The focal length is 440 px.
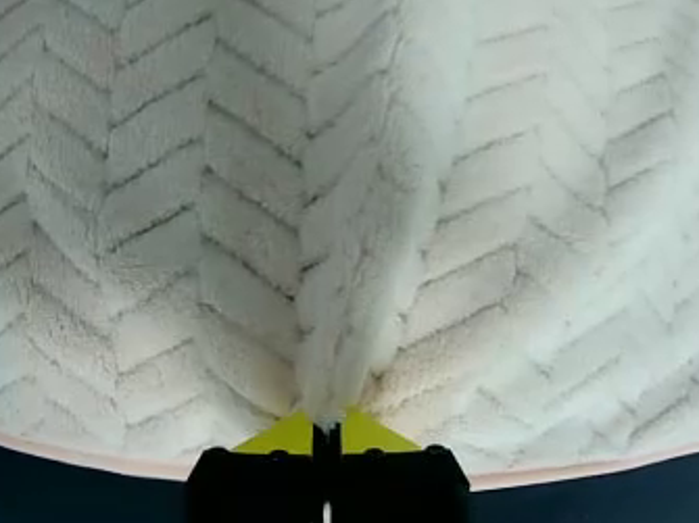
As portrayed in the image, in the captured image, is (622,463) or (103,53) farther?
(622,463)

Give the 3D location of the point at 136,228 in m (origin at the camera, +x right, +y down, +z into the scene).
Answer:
(-0.054, -0.009, 0.103)

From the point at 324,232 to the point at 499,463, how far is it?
0.290 ft

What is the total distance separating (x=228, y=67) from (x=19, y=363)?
0.11 m

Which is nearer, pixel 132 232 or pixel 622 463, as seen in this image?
pixel 132 232

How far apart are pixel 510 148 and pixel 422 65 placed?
32mm

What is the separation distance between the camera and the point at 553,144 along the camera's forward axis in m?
0.11

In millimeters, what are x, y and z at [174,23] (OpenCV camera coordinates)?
(-47, -65, 101)

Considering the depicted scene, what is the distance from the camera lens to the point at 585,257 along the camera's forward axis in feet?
0.36

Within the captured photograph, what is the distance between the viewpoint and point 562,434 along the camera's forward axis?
0.399ft

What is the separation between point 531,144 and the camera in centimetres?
10.9

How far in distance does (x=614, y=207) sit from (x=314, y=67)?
0.09 m

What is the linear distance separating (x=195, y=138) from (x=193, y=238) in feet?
0.08

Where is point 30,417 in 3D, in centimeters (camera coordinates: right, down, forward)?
(-10.2, 5.1, 10.7)

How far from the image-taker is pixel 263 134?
105 mm

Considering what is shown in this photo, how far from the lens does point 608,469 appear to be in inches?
5.06

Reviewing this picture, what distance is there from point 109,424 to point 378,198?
100mm

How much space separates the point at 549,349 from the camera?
11.6cm

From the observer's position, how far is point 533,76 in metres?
0.11

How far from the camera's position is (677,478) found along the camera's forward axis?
0.472 feet
